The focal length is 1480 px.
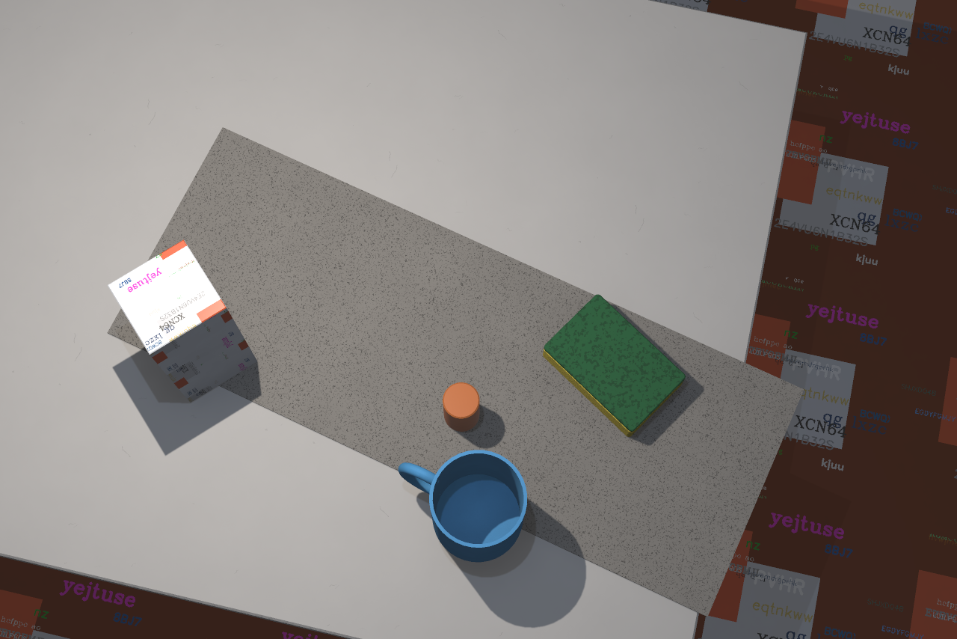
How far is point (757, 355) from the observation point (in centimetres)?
218.7

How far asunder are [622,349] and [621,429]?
0.242 ft

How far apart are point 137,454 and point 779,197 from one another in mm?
1217

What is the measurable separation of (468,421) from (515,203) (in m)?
0.233

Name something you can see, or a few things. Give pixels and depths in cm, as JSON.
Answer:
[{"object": "cylinder", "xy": [461, 406], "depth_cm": 131.7}, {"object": "mug", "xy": [473, 503], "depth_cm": 135.1}]

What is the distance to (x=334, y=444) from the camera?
4.500ft

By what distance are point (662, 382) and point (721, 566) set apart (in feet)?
0.572

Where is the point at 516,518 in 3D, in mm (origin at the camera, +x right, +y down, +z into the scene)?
(34, 182, 1347)

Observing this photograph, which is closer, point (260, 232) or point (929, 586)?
point (260, 232)

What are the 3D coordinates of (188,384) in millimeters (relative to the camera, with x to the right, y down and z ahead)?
(-261, 58, 1327)

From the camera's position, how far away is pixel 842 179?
2262mm

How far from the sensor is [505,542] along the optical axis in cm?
126.4

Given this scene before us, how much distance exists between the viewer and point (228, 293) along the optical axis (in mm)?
1408

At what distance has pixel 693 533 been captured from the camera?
134.9cm

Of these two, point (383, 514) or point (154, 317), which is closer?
point (154, 317)

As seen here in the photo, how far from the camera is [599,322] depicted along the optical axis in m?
1.369

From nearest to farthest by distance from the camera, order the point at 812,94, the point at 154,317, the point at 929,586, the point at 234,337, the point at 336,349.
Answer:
the point at 154,317 < the point at 234,337 < the point at 336,349 < the point at 929,586 < the point at 812,94

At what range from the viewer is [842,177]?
226.3 cm
